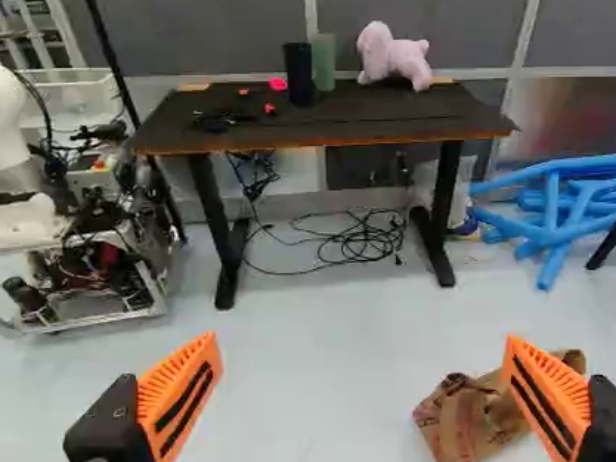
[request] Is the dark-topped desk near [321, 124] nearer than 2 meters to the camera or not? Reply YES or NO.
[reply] YES
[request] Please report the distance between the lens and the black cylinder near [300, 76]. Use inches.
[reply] Close to 45.6 inches.
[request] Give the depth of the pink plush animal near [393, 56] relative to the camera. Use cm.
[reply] Close to 126.2 centimeters.
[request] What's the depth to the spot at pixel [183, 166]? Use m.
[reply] Somewhere near 1.711 meters.
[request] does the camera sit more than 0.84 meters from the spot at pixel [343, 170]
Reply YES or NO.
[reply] YES
